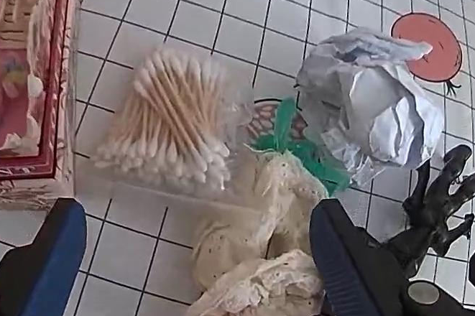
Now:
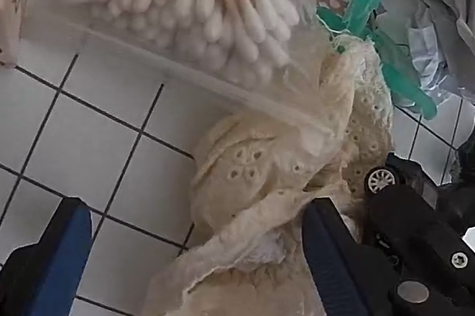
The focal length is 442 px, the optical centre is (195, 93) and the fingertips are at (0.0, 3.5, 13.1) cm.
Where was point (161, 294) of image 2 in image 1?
out of view
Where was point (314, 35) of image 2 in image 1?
[246, 157]
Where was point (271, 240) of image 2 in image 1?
[246, 290]
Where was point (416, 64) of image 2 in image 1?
[335, 155]
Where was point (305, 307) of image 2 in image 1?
out of view
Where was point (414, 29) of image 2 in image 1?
[324, 133]
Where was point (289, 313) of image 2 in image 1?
out of view
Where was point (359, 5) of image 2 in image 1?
[280, 127]
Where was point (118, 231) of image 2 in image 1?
[152, 301]
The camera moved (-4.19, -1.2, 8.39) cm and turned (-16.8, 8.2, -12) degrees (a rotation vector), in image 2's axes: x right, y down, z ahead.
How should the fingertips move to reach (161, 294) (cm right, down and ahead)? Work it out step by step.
Same point in image 1: out of view, so can't triangulate
Depth ≈ 11.5 cm
Right of the camera ≈ -1.0 cm
Down from the camera ≈ 5.7 cm
From the fingertips = (right, down, depth) - fingertips = (-1.0, 5.7, 11.5) - (0.0, 3.5, 13.1) = (-1.0, 2.2, -1.6) cm
Would the fingertips close on that exact spot? maybe
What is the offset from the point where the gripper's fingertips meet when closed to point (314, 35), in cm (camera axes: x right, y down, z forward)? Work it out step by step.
Same point in image 1: (246, 157)
Lens distortion: small
With the camera's turn undone = (246, 157) rotated by (16.8, -8.2, 12) degrees = (182, 30)
Shift in x = 182 - 314 = -132 px
Pixels from centre = 182 - 195 = -13 px
Depth = (focal length * move right - pixels from centre * move ahead) / shift = (442 * (-4.19) - (-13) * 8.39) / (-132) = (-1851.98 - (-109.07)) / (-132) = -1742.91 / (-132) = 13.2 cm
Right of the camera ≈ 3.7 cm
Down from the camera ≈ -1.8 cm
From the fingertips = (right, down, depth) - fingertips = (3.7, -1.8, 13.2) - (0.0, 3.5, 13.1) = (3.7, -5.3, 0.1) cm
Would the fingertips close on that exact spot? no
